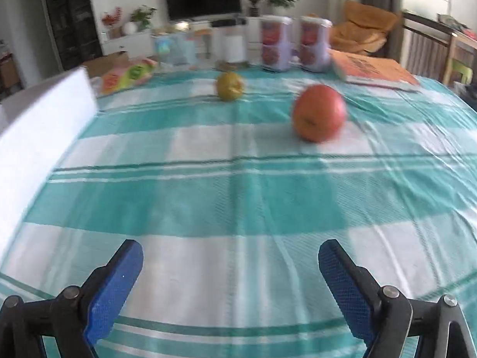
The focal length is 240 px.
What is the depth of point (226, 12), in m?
2.250
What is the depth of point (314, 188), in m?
0.211
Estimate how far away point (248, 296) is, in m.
0.143
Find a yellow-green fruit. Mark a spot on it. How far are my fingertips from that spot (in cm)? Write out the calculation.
Where the fingertips would meet: at (231, 242), depth: about 12.9 cm
Yellow-green fruit: at (230, 85), depth: about 33.8 cm
Forward = object depth - fingertip depth = 33.8 - 12.9 = 20.9 cm
Right of the fingertips: about 0.2 cm
Down from the fingertips: about -17.2 cm
Straight-line distance = sqrt(forward^2 + right^2 + down^2) = sqrt(20.9^2 + 0.2^2 + (-17.2)^2) = 27.1 cm
